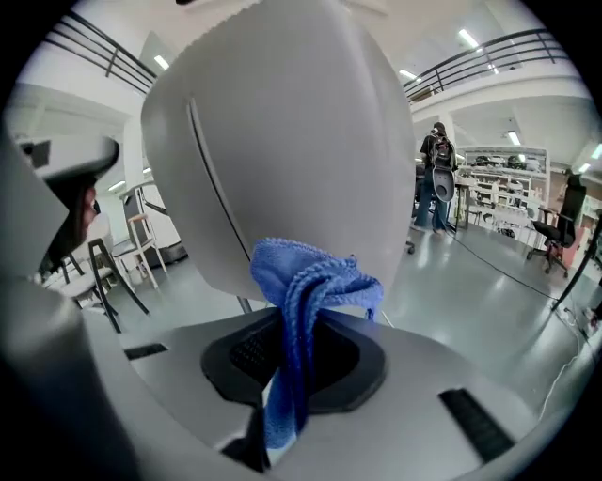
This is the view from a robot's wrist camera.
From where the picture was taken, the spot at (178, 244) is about 4.9ft away.
